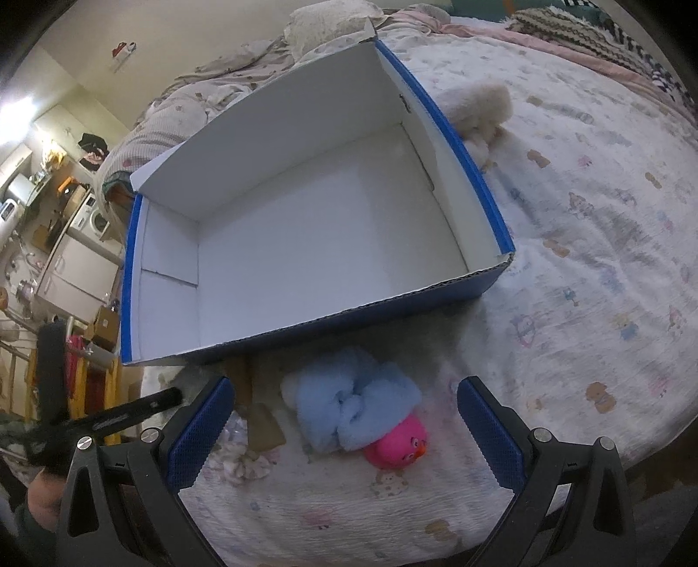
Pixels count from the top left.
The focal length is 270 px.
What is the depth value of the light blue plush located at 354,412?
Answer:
It's 6.4 in away.
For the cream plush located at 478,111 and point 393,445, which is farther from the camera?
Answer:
It would be the cream plush located at 478,111.
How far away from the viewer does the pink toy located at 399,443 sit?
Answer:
Approximately 6.0 in.
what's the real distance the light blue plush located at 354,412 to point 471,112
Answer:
The distance is about 11.9 in.
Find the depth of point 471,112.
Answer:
About 8.2 in.
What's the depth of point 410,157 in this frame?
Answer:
The depth is 9.8 in.
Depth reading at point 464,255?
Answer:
Around 8.3 in.
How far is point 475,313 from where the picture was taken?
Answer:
7.8 in.
